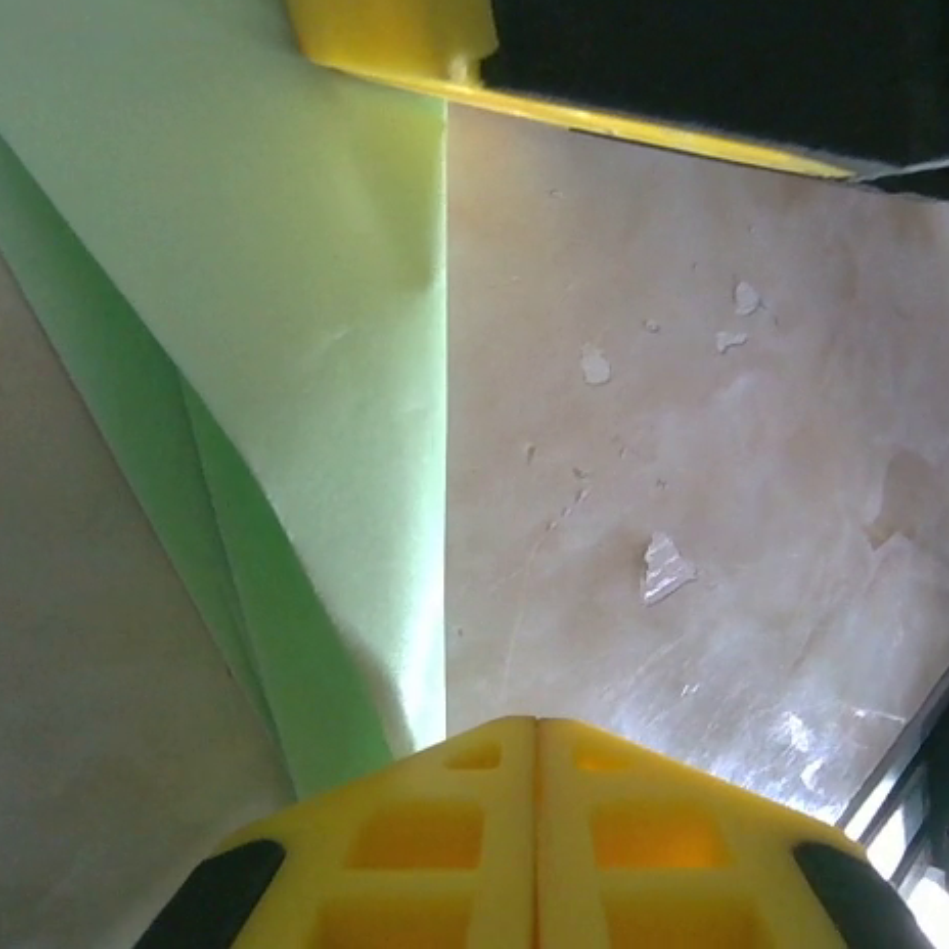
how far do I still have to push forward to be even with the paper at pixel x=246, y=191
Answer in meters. That'd be 0.025 m.
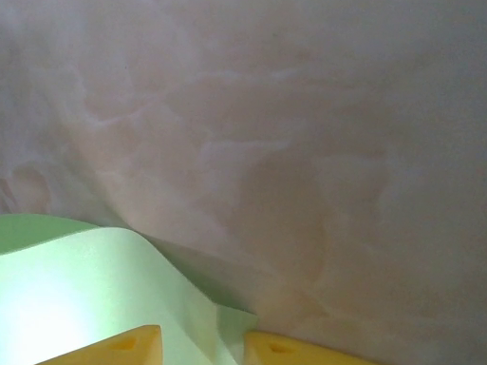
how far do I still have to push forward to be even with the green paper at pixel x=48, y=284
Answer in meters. That'd be 0.013 m.
